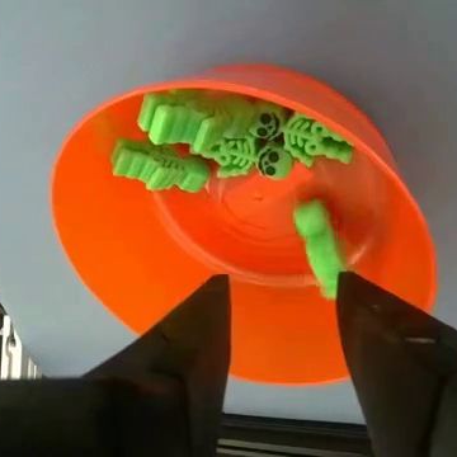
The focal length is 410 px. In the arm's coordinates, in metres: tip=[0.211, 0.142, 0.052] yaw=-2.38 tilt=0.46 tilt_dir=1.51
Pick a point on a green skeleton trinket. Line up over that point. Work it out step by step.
Green skeleton trinket: pixel (319, 248)
Where the gripper would land: (321, 194)
Error right in the picture: about 0.004 m
Error up in the picture: about -0.015 m
Picture right, in the arm's axes = (cos(yaw), sin(yaw)) = (cos(-2.38), sin(-2.38)) = (-0.724, -0.690)
Picture up, in the arm's axes = (-sin(yaw), cos(yaw)) = (0.690, -0.724)
Move = error right * picture right + error up * picture up = 0.004 * (-0.724, -0.690) + (-0.015) * (0.690, -0.724) = (-0.013, 0.008) m
Target = tip + move = (0.211, 0.142) + (-0.013, 0.008) = (0.198, 0.150) m
Length of the move = sqrt((-0.013)^2 + 0.008^2) = 0.015 m
Already lined up (within 0.02 m)? 0.015 < 0.02, so yes
